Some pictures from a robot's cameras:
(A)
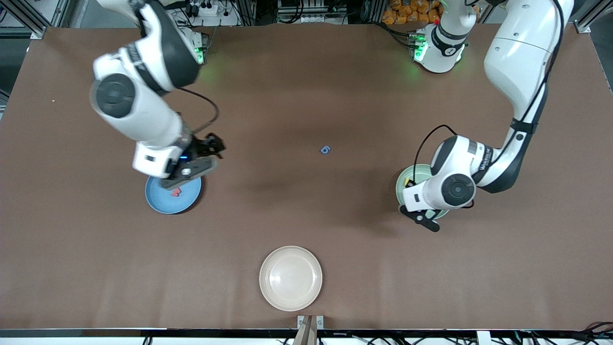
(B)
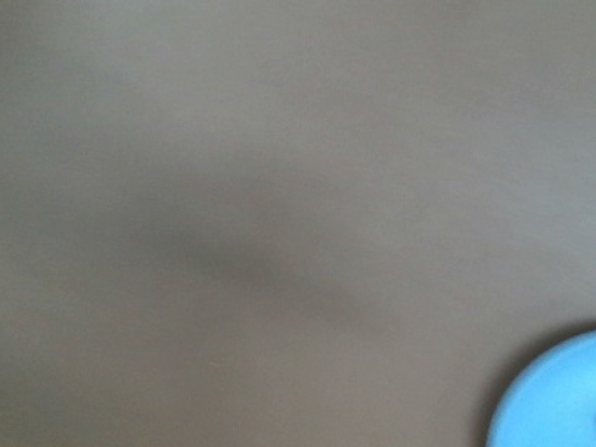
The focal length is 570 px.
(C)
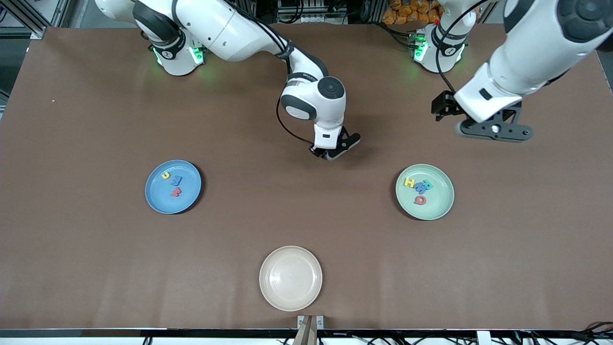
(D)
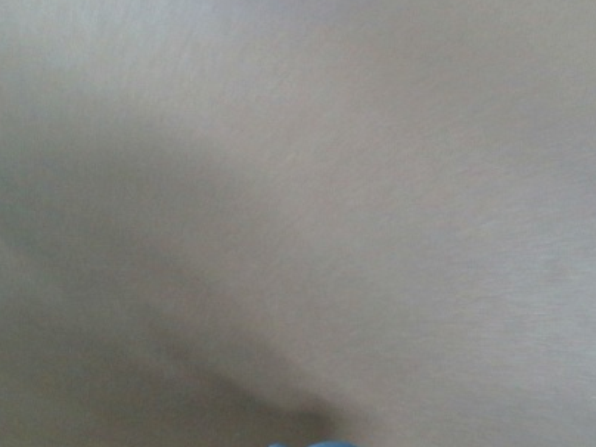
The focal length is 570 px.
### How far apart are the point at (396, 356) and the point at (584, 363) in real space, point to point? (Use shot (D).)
62 mm

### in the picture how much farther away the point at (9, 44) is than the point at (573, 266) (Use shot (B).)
65 mm

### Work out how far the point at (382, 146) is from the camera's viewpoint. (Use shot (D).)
182 mm

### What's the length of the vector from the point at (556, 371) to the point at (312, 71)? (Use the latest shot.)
125 mm

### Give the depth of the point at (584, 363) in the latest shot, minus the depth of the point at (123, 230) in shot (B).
-282 mm

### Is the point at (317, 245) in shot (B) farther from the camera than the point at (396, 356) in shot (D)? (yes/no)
yes

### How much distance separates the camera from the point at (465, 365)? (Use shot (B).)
417 mm

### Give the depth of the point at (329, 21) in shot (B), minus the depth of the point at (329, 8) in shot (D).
236 mm

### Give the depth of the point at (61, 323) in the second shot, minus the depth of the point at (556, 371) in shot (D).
296 mm

